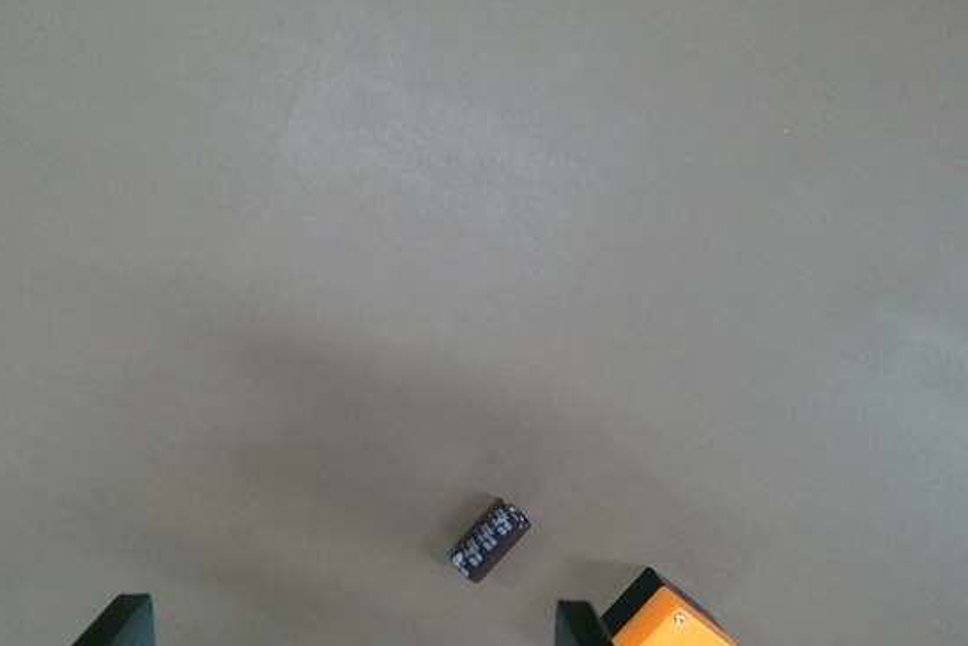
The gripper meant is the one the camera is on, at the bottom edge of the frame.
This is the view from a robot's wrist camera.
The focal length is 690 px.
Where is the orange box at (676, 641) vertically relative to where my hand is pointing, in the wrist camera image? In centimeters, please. down by 17.3
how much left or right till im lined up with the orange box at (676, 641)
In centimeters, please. right by 20.8
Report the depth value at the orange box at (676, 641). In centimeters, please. 48.8
